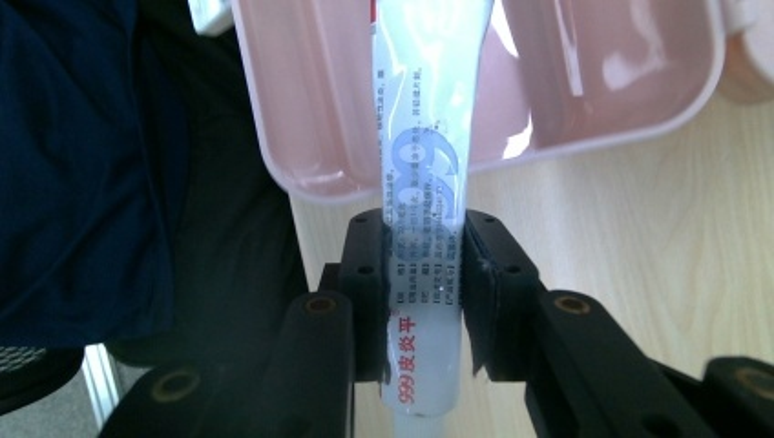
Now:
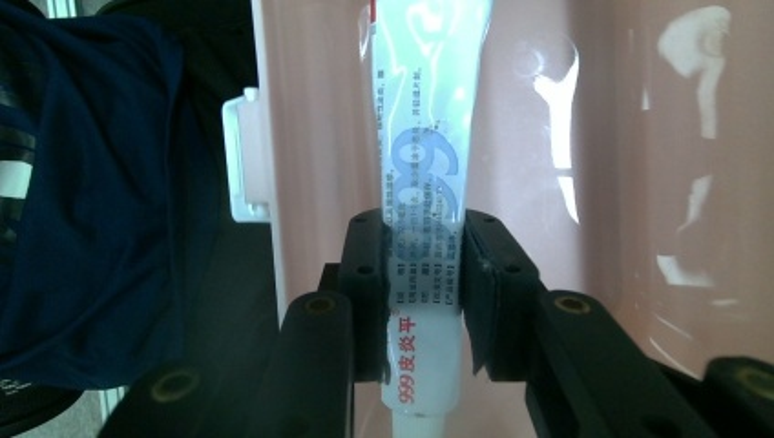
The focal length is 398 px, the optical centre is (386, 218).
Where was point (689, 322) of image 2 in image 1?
[625, 125]
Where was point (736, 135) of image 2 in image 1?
out of view
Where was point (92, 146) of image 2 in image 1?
[56, 79]
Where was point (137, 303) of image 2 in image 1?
[121, 233]
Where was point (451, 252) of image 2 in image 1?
moved
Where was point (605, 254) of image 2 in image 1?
[542, 80]
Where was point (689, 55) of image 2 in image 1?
out of view
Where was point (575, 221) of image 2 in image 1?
[512, 56]
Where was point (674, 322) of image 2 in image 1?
[613, 128]
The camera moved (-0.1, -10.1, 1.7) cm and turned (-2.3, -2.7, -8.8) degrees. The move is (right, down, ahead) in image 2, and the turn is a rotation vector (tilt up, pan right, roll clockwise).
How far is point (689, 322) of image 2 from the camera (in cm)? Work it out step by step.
In image 1: (625, 125)
Lens distortion: small
Corrected for the turn = (625, 125) rotated by (2.3, 2.7, 8.8) degrees = (667, 146)
Shift in y = 146 − 322 = -176 px
Pixels from centre = 146 − 218 = -72 px
Depth = (focal length × move down − pixels from centre × move ahead) / shift = (398 × (-10.1) − (-72) × 1.7) / (-176) = (-4019.8 − (-122.4)) / (-176) = -3897.4 / (-176) = 22.1 cm
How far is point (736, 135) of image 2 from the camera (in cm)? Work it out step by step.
In image 1: out of view, so can't triangulate
Depth by eye ≈ 20.7 cm
